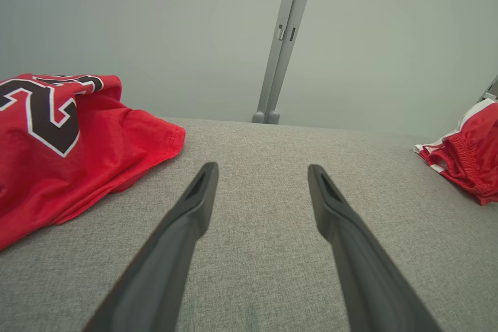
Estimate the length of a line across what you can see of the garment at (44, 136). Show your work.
Physical size ≈ 11.4 cm
Opposite edges: (17, 76), (80, 213)
Apparent size = √((80 − 17)² + (213 − 76)²) = 151 px
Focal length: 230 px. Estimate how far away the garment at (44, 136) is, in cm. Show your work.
Distance from the camera = focal length × physical size ÷ apparent size = 230 × 11.4 ÷ 151 = 17.4 cm
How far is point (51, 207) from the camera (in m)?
0.162
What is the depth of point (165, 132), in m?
0.247
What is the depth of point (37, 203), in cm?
15.4
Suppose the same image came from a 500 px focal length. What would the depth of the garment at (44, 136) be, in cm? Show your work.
Distance from the camera = focal length × physical size ÷ apparent size = 500 × 11.4 ÷ 151 = 37.7 cm
